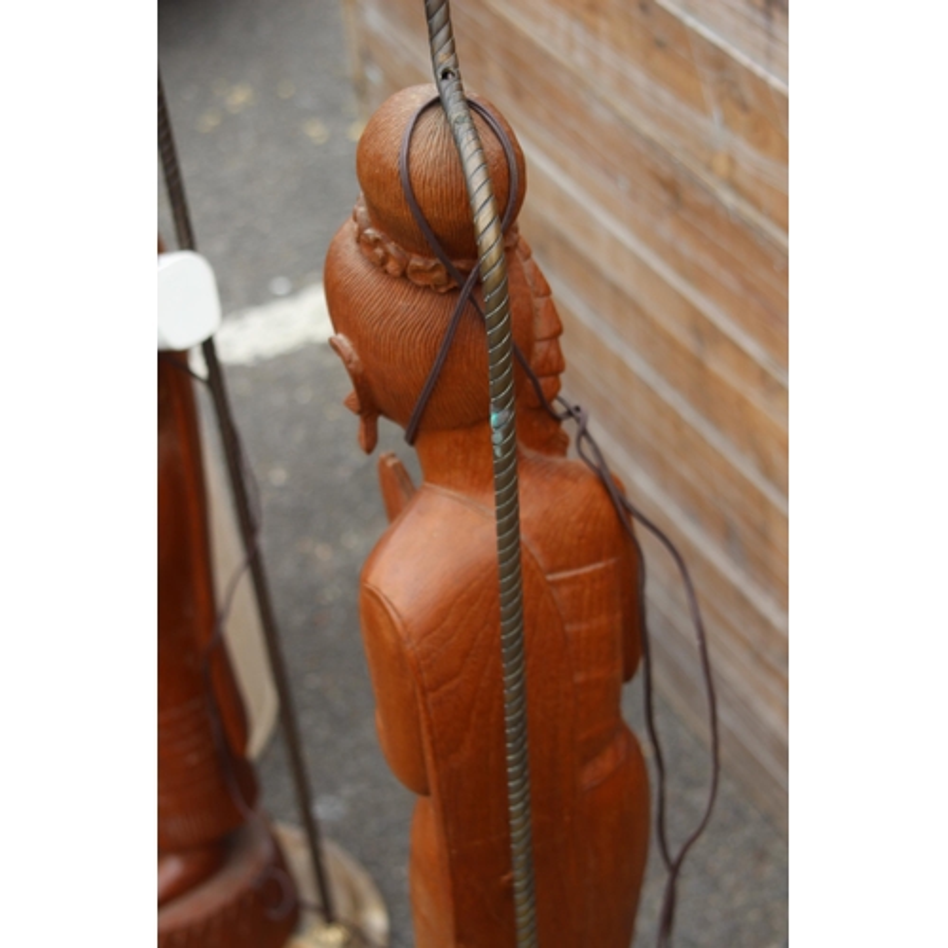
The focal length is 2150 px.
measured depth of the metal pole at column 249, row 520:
1.97 m
